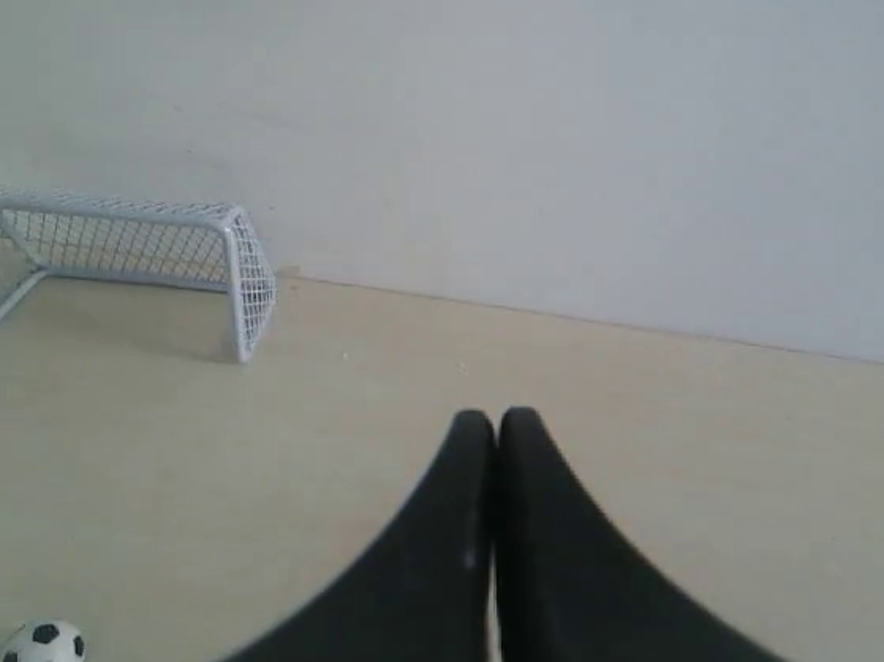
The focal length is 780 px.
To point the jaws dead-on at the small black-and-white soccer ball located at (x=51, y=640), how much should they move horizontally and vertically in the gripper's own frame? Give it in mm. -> Move 207 mm left and 222 mm down.
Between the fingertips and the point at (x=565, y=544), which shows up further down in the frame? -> In the frame, the point at (x=565, y=544) appears further down.
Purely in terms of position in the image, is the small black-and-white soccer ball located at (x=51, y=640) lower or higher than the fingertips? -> The small black-and-white soccer ball located at (x=51, y=640) is lower in the image.
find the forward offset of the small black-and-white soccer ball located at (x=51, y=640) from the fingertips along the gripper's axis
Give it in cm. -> 17.9 cm.
